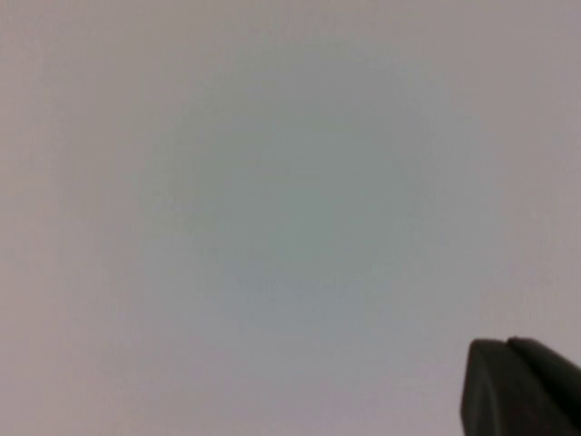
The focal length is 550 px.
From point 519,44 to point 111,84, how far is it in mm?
337

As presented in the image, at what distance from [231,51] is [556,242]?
31.6 centimetres

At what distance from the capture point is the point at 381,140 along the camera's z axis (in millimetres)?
460

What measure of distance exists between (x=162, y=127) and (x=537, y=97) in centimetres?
31.2

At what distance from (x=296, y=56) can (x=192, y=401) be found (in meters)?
0.319

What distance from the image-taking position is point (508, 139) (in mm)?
456

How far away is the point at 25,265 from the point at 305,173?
26.2cm

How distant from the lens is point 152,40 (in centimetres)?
45.8

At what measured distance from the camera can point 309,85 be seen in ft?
1.499

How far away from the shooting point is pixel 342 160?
464mm

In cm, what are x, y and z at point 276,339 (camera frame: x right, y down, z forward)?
(-0.6, 10.2, 49.1)

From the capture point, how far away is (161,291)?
1.607ft

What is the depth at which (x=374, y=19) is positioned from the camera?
17.59 inches

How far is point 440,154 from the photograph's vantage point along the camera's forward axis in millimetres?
460

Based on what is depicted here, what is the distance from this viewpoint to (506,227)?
1.531 feet

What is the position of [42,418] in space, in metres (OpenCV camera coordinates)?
(-0.224, 0.179, 0.514)

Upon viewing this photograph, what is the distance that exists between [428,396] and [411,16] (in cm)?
32.6

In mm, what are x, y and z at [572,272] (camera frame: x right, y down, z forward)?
(245, 40, 470)
